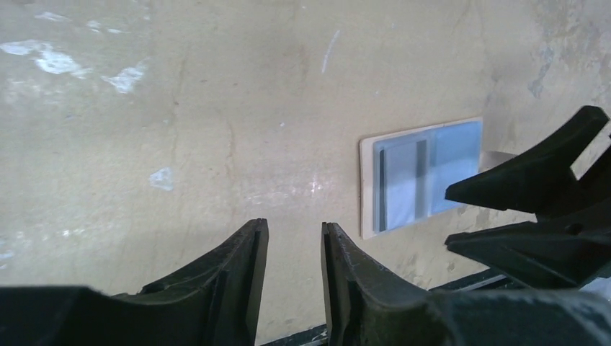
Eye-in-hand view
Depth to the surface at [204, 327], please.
approx. 0.065 metres

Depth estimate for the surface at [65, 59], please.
approx. 0.180 metres

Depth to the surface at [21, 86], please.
approx. 0.176 metres

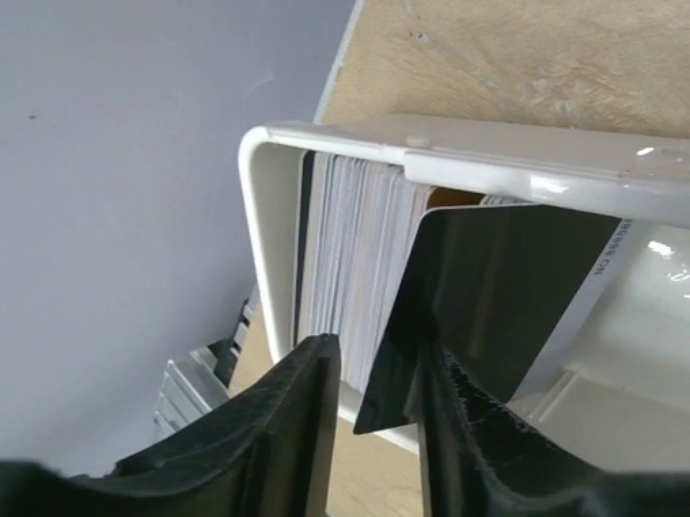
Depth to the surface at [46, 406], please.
approx. 0.365 metres

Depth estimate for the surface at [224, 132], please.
approx. 0.288 metres

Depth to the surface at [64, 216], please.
approx. 0.265 metres

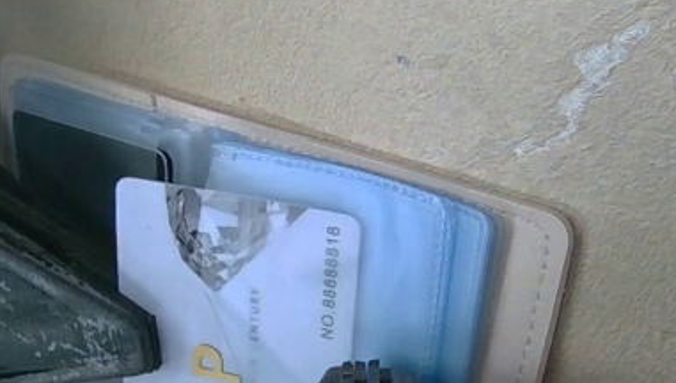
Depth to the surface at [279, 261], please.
approx. 0.159 metres

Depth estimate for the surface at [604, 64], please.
approx. 0.121 metres

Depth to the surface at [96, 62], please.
approx. 0.197 metres

